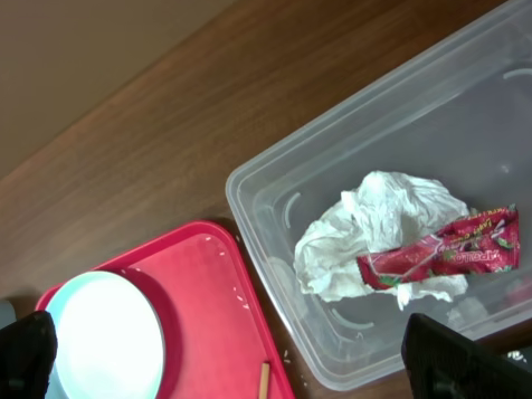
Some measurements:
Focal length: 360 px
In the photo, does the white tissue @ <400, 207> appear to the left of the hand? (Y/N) N
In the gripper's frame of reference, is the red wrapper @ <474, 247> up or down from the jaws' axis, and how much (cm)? For the arm to point straight at the red wrapper @ <474, 247>, its up/down shift in gripper coordinates is 8.8 centimeters down.
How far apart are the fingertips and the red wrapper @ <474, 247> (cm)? Approximately 28.2 centimeters.
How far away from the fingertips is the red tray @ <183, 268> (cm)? About 33.1 centimeters from the red tray @ <183, 268>.
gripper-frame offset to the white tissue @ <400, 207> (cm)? The gripper should go 15.0 centimeters to the right, 7.0 centimeters down and 21.5 centimeters forward.
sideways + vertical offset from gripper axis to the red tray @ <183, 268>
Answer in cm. The in-plane displacement from the gripper axis to the red tray @ <183, 268> amounts to 5.4 centimeters to the left and 17.8 centimeters down.
